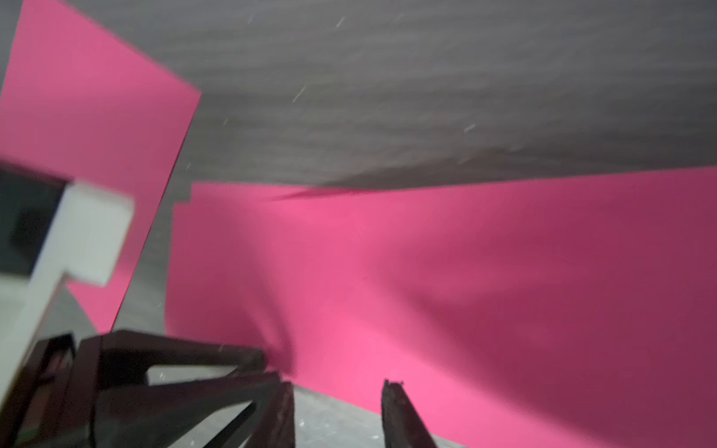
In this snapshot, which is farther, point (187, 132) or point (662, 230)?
point (187, 132)

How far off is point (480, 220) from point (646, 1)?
9.6 centimetres

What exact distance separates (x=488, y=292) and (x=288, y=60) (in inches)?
6.36

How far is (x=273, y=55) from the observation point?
18.2 centimetres

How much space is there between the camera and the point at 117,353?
0.138m

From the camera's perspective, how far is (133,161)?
9.13 inches

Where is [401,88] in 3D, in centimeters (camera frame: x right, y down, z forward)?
(2.1, -6.4, 15.3)

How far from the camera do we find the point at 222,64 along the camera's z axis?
197mm

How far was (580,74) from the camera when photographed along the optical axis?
0.125 meters

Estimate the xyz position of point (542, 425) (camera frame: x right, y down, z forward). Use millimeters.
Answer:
(77, 79, 128)

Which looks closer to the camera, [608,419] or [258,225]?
[608,419]

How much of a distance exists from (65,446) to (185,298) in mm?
118

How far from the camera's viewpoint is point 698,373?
0.111 m

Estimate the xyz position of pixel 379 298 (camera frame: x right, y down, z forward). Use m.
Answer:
(0.011, 0.036, 0.156)

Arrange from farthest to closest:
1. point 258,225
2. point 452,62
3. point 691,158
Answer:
point 258,225, point 452,62, point 691,158

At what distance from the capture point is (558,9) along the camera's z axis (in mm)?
128

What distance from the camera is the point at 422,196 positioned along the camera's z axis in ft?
0.486

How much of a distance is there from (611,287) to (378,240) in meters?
0.097

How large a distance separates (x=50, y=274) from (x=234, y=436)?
10.1 centimetres

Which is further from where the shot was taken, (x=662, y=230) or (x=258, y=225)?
(x=258, y=225)

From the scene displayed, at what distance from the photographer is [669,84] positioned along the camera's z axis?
115 mm

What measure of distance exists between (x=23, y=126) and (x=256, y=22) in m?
0.308

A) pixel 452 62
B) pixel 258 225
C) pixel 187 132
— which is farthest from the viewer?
pixel 187 132
